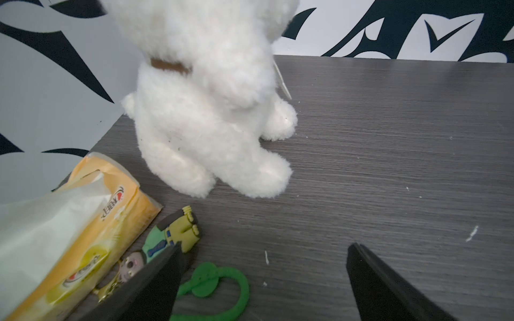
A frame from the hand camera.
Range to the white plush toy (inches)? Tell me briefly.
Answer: About 4.9 inches from the camera.
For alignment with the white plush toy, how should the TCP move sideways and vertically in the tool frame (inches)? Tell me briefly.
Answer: Just 1.5 inches to the left and 2.4 inches up.
